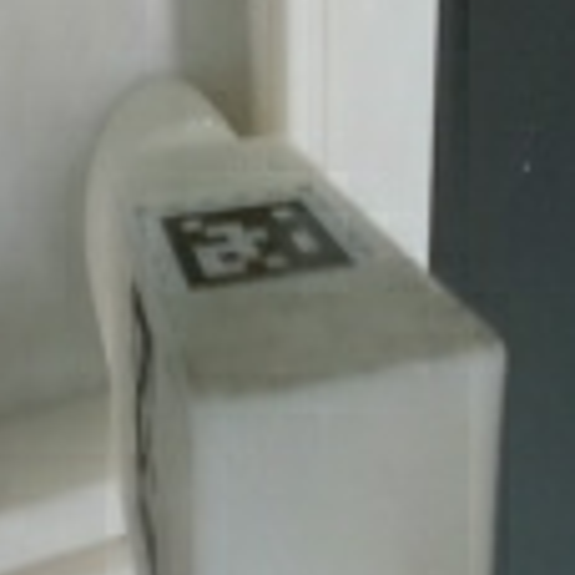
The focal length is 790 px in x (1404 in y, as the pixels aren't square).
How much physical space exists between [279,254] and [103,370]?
3.06 inches

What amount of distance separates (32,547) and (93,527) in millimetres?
11

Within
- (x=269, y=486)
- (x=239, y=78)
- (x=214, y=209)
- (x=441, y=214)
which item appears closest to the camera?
(x=269, y=486)

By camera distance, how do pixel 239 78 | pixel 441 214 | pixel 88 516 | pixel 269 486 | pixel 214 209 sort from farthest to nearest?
pixel 441 214 → pixel 239 78 → pixel 88 516 → pixel 214 209 → pixel 269 486

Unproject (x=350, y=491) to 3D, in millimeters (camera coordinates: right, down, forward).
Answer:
(6, 11, 74)

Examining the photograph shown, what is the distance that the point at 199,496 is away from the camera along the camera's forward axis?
7.0cm

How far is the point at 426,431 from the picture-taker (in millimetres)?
76

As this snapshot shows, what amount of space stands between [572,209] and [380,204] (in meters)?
0.071

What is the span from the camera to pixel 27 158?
153 mm

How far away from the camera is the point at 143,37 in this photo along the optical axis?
157mm

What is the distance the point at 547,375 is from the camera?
208 mm

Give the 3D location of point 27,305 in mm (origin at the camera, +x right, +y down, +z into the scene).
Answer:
(-53, 2, 157)

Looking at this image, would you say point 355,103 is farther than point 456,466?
Yes

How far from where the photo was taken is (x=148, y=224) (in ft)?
0.348

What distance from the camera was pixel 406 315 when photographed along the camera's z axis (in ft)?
0.273

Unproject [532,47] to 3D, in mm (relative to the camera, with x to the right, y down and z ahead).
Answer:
(55, -30, 190)

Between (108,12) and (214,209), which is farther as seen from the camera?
(108,12)

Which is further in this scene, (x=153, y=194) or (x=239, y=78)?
(x=239, y=78)

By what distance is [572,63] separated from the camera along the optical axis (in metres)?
0.195

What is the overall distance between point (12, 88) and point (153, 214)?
56 mm

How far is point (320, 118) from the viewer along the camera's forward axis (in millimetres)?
145
